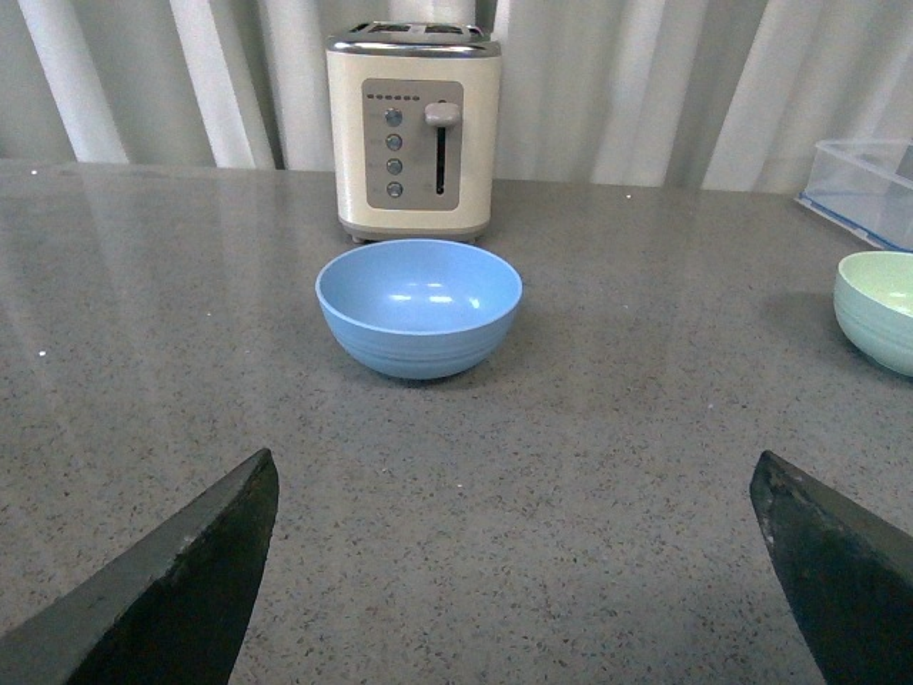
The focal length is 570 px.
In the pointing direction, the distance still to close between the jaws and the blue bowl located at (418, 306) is 32.9 centimetres.
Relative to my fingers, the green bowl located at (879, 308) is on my right.
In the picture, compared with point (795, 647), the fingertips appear higher.
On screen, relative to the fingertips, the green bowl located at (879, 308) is higher.
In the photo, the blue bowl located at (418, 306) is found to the left of the gripper.
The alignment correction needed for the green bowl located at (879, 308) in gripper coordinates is 28.5 centimetres to the right and 10.0 centimetres down.
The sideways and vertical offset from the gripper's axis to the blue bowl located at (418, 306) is 3.7 centimetres to the left and 12.5 centimetres down.
